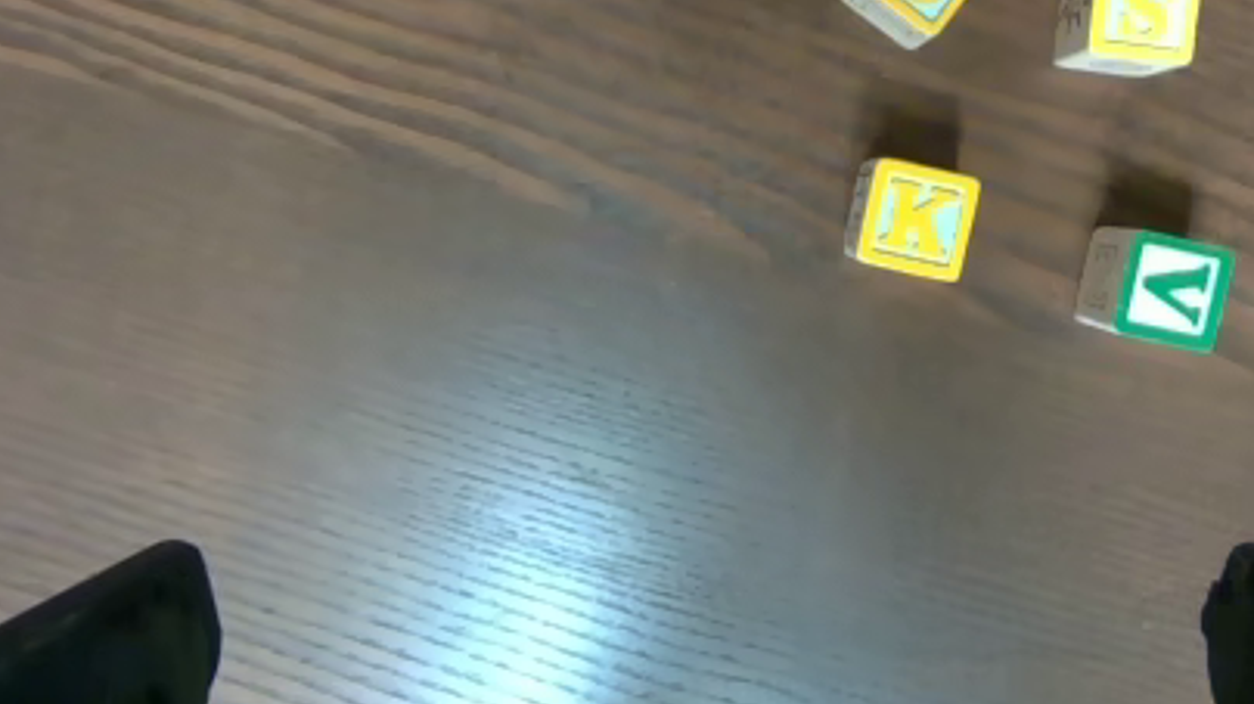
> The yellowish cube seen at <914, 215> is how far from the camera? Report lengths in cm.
28.5 centimetres
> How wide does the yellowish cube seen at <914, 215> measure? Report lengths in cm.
3.4 centimetres
